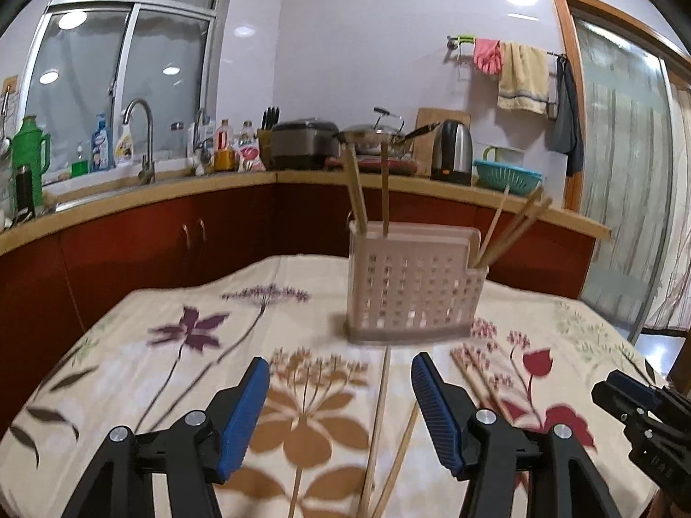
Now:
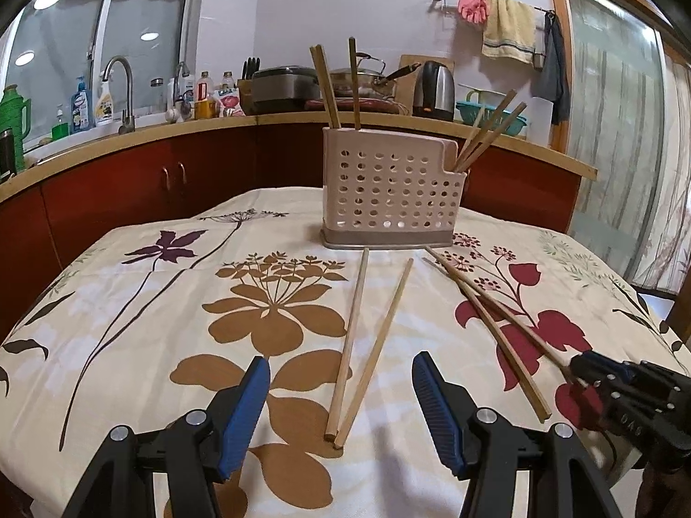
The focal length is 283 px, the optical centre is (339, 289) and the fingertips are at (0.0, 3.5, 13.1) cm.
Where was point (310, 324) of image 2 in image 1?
[337, 436]
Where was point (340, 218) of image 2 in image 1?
[365, 319]
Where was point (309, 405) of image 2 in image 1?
out of view
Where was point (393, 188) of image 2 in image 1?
[418, 289]
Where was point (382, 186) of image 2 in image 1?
[407, 287]
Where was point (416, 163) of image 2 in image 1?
[441, 264]
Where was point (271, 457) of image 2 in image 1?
out of view
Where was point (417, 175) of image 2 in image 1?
[441, 275]
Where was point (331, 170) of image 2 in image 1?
[358, 273]
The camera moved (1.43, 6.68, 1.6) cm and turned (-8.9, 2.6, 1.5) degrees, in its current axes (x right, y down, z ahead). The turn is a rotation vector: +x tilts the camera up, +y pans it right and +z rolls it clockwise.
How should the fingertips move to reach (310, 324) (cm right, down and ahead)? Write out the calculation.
Match in image 1: (337, 436)
Lens distortion: too large to triangulate
Depth by eye ≈ 23.1 cm
Right of the camera = (x - centre x) * depth / focal length = (310 - 339) * 23.1 / 283 = -2.4 cm
Down from the camera = (y - centre y) * depth / focal length = (324 - 289) * 23.1 / 283 = 2.9 cm
From the fingertips = (right, down, depth) - fingertips = (-2.4, 2.9, 23.1) - (0.0, 3.5, 13.1) = (-2.4, -0.6, 10.0) cm
Between the fingers? no
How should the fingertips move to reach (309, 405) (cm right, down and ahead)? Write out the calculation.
Match in image 1: out of view, so can't triangulate
Depth by eye ≈ 16.6 cm
Right of the camera ≈ -1.9 cm
Down from the camera ≈ 7.3 cm
From the fingertips = (right, down, depth) - fingertips = (-1.9, 7.3, 16.6) - (0.0, 3.5, 13.1) = (-1.9, 3.8, 3.5) cm
Between the fingers? no
